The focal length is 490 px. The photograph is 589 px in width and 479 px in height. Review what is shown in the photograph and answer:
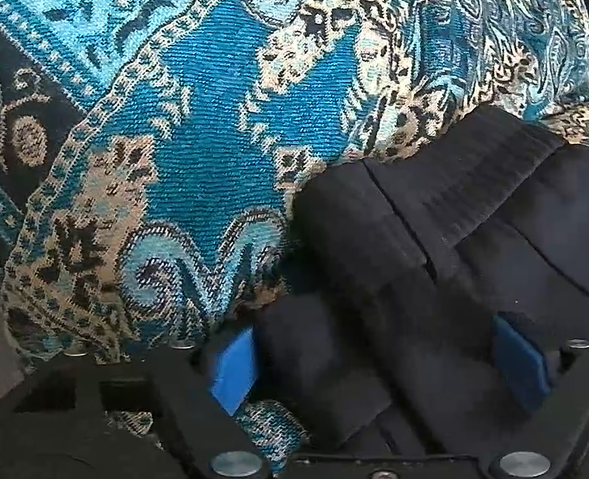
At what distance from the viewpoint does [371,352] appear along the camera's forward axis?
14.0cm

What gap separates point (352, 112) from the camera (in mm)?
178

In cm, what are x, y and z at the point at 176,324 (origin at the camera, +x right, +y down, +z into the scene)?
(-3.4, 2.4, 13.6)

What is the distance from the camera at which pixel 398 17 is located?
202mm

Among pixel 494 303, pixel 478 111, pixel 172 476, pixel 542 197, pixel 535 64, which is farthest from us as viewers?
pixel 535 64

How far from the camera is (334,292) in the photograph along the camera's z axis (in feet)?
0.506

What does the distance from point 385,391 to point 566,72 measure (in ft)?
1.026

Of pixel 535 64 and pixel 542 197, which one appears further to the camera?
pixel 535 64

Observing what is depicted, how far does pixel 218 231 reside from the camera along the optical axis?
14.8 centimetres

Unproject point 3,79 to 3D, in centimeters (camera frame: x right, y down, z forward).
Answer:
(-9.0, -4.5, 12.4)

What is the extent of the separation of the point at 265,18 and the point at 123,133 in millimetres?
67

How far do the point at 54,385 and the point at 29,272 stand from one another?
0.058m

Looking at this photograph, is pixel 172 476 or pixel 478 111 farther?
pixel 478 111

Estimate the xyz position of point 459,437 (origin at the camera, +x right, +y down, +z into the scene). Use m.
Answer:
(0.042, 0.054, 0.119)

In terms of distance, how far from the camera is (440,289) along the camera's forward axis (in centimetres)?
15.3

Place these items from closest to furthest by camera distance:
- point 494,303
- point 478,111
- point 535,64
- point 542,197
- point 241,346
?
point 241,346, point 494,303, point 542,197, point 478,111, point 535,64

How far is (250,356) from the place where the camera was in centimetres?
13.1

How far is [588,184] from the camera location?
18.3 cm

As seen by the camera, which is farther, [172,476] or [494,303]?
[494,303]

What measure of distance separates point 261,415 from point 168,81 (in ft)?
0.337

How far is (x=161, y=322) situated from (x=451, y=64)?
185 millimetres

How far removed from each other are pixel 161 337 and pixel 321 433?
5.2cm

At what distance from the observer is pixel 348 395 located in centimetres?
13.1
